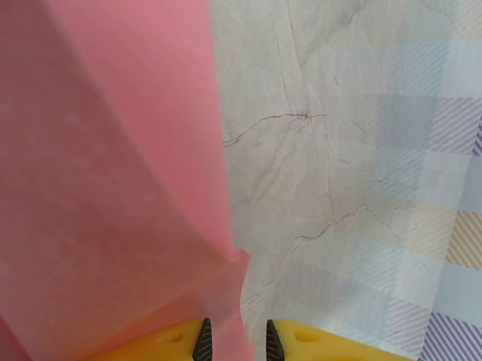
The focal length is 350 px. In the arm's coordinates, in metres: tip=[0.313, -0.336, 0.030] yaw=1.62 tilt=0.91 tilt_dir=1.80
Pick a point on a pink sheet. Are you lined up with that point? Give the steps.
Pink sheet: pixel (95, 237)
Where the gripper would land, going straight down: (207, 321)
Offset right in the image: about -0.029 m
Offset up in the image: about 0.036 m
Image right, in the arm's axes = (cos(yaw), sin(yaw)) = (cos(1.62), sin(1.62)) = (-0.049, 0.999)
Image up, in the arm's axes = (-sin(yaw), cos(yaw)) = (-0.999, -0.049)
Move = offset right * image right + offset up * image up = -0.029 * (-0.049, 0.999) + 0.036 * (-0.999, -0.049) = (-0.035, -0.031) m
Goal = tip + move = (0.313, -0.336) + (-0.035, -0.031) = (0.278, -0.367) m
Distance to move = sqrt((-0.035)^2 + (-0.031)^2) = 0.047 m
Lined up (within 0.02 m)? 0.047 >= 0.02, so no
